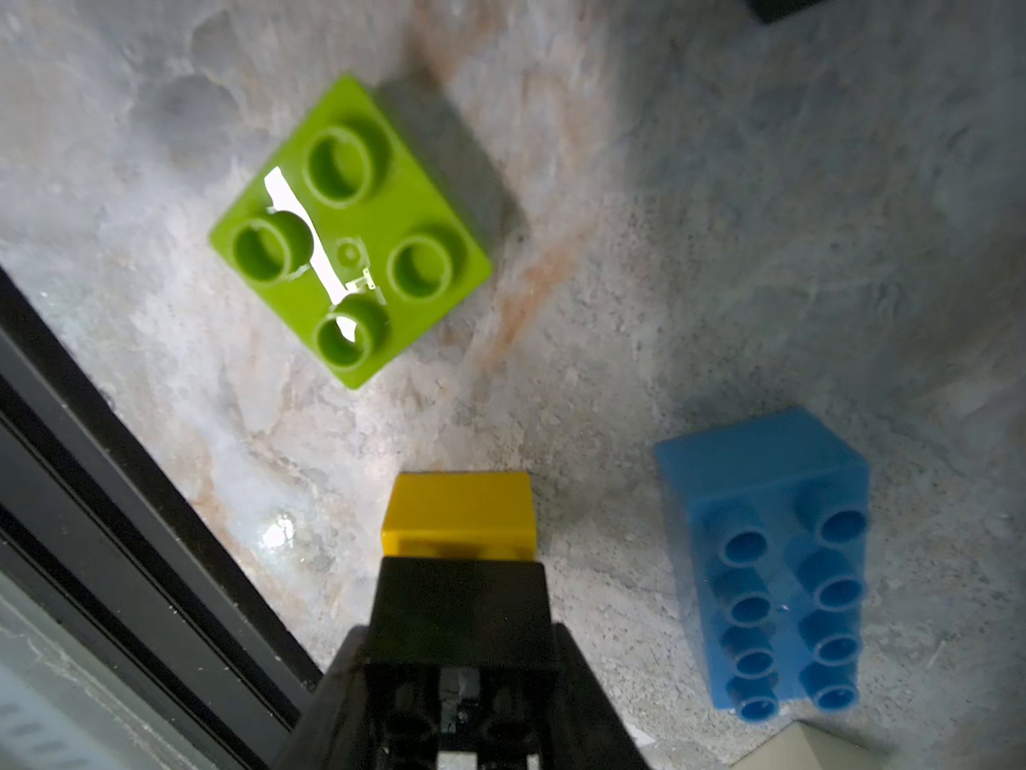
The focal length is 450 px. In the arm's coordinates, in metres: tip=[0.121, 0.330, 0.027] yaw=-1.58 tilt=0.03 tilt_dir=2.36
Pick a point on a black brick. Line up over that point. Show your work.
Black brick: pixel (460, 606)
Going straight down, the gripper lands at: (453, 647)
Offset right in the image ≈ 0.002 m
Offset up in the image ≈ 0.022 m
Image right, in the arm's axes = (cos(yaw), sin(yaw)) = (cos(-1.58), sin(-1.58)) = (-0.009, -1.000)
Image up, in the arm's axes = (-sin(yaw), cos(yaw)) = (1.000, -0.009)
Move = offset right · image right + offset up · image up = 0.002 · (-0.009, -1.000) + 0.022 · (1.000, -0.009) = (0.022, -0.002) m
Goal = tip + move = (0.121, 0.330) + (0.022, -0.002) = (0.143, 0.328) m
Distance to move = √(0.022² + (-0.002)²) = 0.022 m
Lined up to begin with (within 0.02 m)? 0.022 ≥ 0.02, so no
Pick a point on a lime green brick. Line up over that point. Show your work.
Lime green brick: pixel (350, 232)
Going straight down, the gripper lands at: (453, 647)
Offset right in the image ≈ -0.015 m
Offset up in the image ≈ 0.079 m
Image right, in the arm's axes = (cos(yaw), sin(yaw)) = (cos(-1.58), sin(-1.58)) = (-0.009, -1.000)
Image up, in the arm's axes = (-sin(yaw), cos(yaw)) = (1.000, -0.009)
Move = offset right · image right + offset up · image up = -0.015 · (-0.009, -1.000) + 0.079 · (1.000, -0.009) = (0.079, 0.014) m
Goal = tip + move = (0.121, 0.330) + (0.079, 0.014) = (0.200, 0.344) m
Distance to move = √(0.079² + 0.014²) = 0.080 m
Lined up to begin with (within 0.02 m)? 0.080 ≥ 0.02, so no
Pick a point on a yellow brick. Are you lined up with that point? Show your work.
Yellow brick: pixel (456, 513)
Going straight down, the gripper lands at: (453, 647)
Offset right in the image ≈ 0.001 m
Offset up in the image ≈ 0.024 m
Image right, in the arm's axes = (cos(yaw), sin(yaw)) = (cos(-1.58), sin(-1.58)) = (-0.009, -1.000)
Image up, in the arm's axes = (-sin(yaw), cos(yaw)) = (1.000, -0.009)
Move = offset right · image right + offset up · image up = 0.001 · (-0.009, -1.000) + 0.024 · (1.000, -0.009) = (0.024, -0.001) m
Goal = tip + move = (0.121, 0.330) + (0.024, -0.001) = (0.145, 0.329) m
Distance to move = √(0.024² + (-0.001)²) = 0.024 m
Lined up (within 0.02 m)? 0.024 ≥ 0.02, so no
